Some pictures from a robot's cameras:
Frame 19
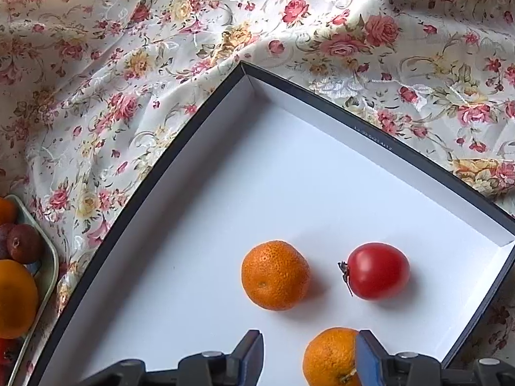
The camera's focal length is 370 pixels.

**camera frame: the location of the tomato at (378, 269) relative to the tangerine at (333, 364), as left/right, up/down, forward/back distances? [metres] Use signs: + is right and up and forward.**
(0.026, 0.050, 0.014)

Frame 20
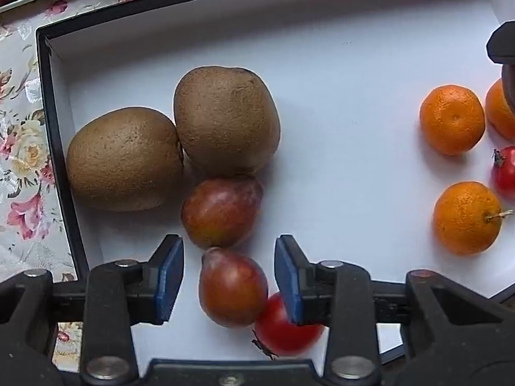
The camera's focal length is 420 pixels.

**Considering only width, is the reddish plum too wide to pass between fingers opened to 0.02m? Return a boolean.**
True

